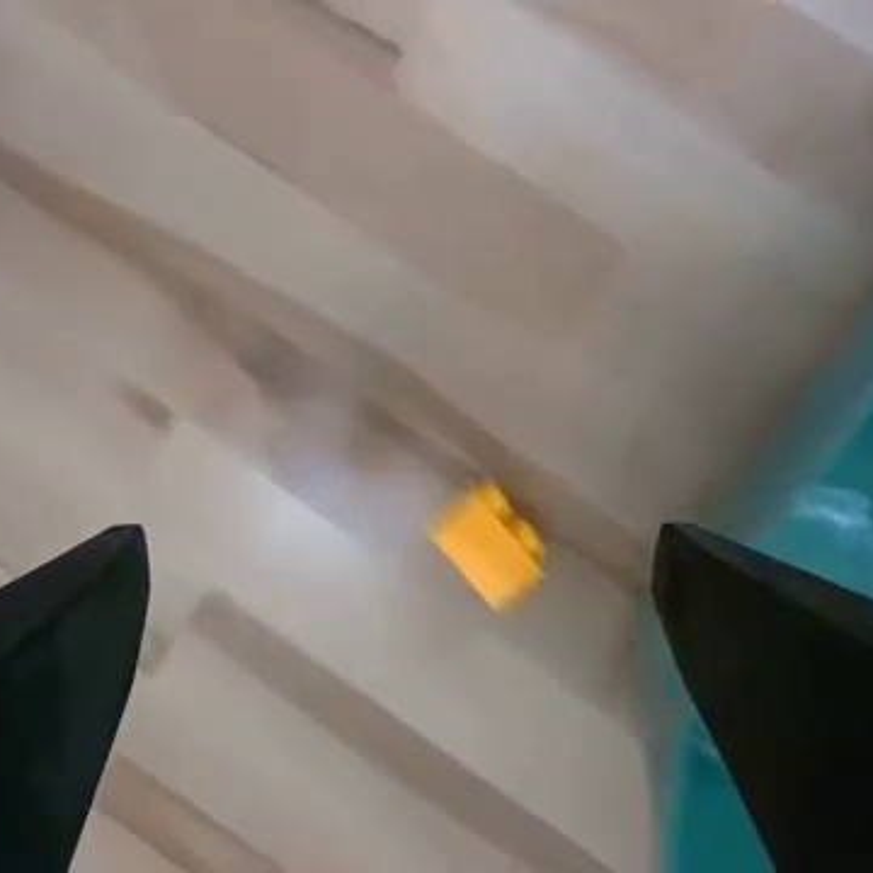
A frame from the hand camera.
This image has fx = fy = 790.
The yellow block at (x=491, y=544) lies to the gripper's right.
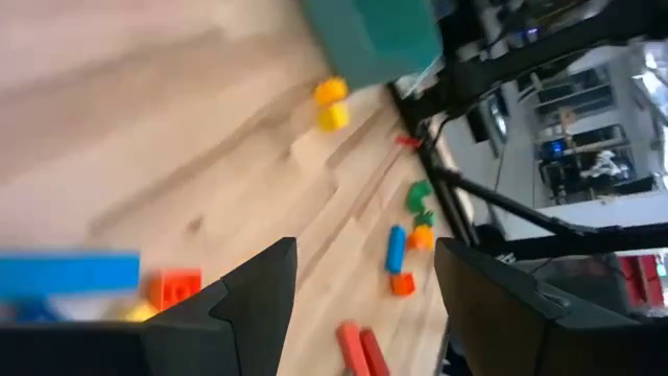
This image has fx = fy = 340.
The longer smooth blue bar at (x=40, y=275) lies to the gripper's left.
